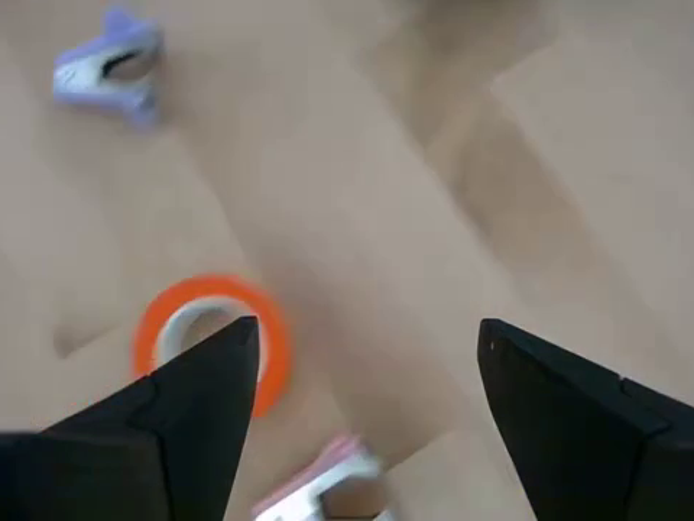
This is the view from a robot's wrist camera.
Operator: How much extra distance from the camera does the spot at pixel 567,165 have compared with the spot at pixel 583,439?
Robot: 15.3 centimetres.
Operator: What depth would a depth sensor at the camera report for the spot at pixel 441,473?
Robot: 20.0 centimetres.
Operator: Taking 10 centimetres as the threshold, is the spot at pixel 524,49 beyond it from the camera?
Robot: Yes.
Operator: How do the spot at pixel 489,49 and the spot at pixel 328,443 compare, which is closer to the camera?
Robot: The spot at pixel 328,443.
